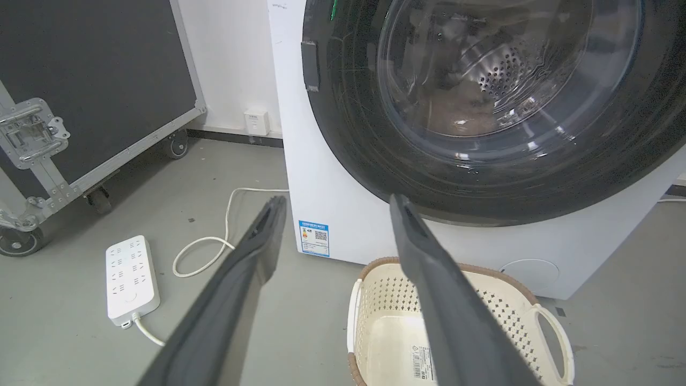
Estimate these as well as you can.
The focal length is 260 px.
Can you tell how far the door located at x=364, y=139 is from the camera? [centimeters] 40.4 cm
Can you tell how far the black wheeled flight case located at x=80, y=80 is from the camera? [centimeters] 63.7 cm
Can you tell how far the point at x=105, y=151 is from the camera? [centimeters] 74.1 cm
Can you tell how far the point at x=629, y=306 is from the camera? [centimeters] 56.4 cm
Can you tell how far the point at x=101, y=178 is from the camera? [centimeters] 73.3 cm
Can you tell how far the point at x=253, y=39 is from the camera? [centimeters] 93.7 cm
